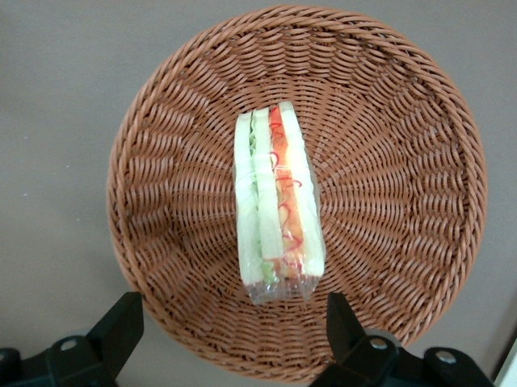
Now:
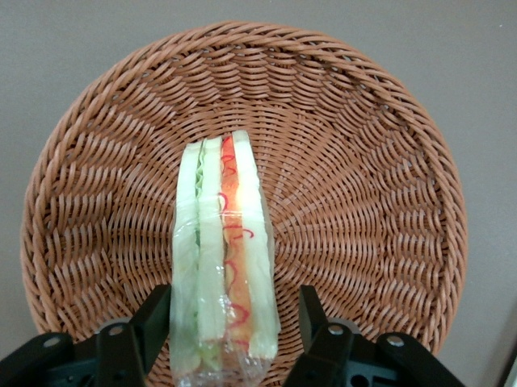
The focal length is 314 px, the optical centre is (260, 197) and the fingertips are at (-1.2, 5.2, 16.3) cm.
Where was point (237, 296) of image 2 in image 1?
[291, 228]
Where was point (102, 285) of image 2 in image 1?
[166, 236]
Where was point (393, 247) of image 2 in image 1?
[419, 207]
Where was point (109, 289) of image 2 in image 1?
[171, 240]
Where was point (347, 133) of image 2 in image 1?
[379, 104]
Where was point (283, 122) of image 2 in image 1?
[322, 95]
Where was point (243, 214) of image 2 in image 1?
[292, 168]
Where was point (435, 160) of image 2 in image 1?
[459, 125]
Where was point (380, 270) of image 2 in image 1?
[406, 228]
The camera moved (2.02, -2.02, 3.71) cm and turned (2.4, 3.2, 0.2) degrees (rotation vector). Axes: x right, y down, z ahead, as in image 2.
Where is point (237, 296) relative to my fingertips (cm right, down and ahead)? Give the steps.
In image 1: (291, 228)
Lens distortion: small
Without the rotation = (291, 228) rotated by (-2.4, -3.2, -0.2) degrees = (274, 241)
Shift in y = 241 − 296 = -55 px
Pixels from centre = 241 − 197 = 44 px
Depth = (focal length × move down − pixels from centre × move ahead) ÷ shift = (314 × (-2.02) − 44 × 3.71) ÷ (-55) = (-634.28 − 163.24) ÷ (-55) = -797.52 ÷ (-55) = 14.5 cm
Right of the camera = (x − centre x) × depth ÷ focal length = (237 − 260) × 14.5 ÷ 314 = -1.1 cm
Down from the camera = (y − centre y) × depth ÷ focal length = (296 − 197) × 14.5 ÷ 314 = 4.6 cm
From the fingertips = (right, down, depth) − fingertips = (-1.1, 4.6, 14.5) − (-1.2, 5.2, 16.3) = (0.1, -0.6, -1.8) cm
Between the fingers? yes
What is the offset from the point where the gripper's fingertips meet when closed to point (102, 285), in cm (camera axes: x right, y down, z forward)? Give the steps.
In image 1: (166, 236)
Lens distortion: small
Without the rotation = (166, 236) rotated by (-2.4, -3.2, -0.2) degrees = (146, 251)
Shift in x = 146 − 102 = 44 px
Pixels from centre = 146 − 260 = -114 px
Depth = (focal length × move right − pixels from centre × move ahead) ÷ shift = (314 × 2.02 − (-114) × 3.71) ÷ 44 = (634.28 − (-422.94)) ÷ 44 = 1057.22 ÷ 44 = 24.0 cm
Right of the camera ≈ -12.2 cm
Down from the camera ≈ 6.8 cm
From the fingertips = (right, down, depth) − fingertips = (-12.2, 6.8, 24.0) − (-1.2, 5.2, 16.3) = (-11.0, 1.6, 7.7) cm
Between the fingers? no
